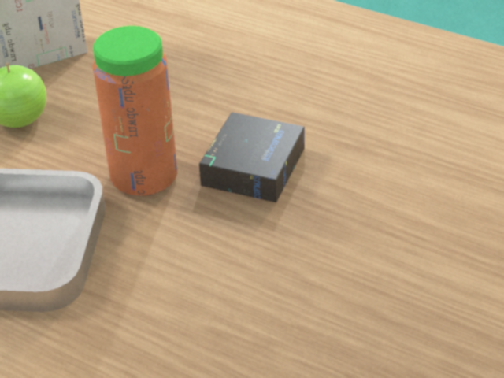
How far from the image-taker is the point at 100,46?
840mm

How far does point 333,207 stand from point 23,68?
333mm

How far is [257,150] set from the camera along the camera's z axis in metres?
0.921

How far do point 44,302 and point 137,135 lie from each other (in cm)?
16.2

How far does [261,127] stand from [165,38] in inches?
8.90

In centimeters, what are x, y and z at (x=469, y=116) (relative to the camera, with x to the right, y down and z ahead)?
(21.3, -7.1, 99.7)

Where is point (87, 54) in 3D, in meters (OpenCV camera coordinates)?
(-0.177, -0.145, 1.098)

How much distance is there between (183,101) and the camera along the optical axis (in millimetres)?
1029

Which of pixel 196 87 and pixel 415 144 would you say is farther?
pixel 196 87

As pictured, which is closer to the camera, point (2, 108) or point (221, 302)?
point (221, 302)

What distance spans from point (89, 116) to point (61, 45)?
0.111 meters

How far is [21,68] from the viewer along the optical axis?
98.5cm

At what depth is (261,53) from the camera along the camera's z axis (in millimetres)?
1091

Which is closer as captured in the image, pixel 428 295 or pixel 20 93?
pixel 428 295

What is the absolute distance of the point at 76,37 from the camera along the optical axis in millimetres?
1083

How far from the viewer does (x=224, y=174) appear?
0.908m

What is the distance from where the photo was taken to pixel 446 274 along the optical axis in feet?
2.744
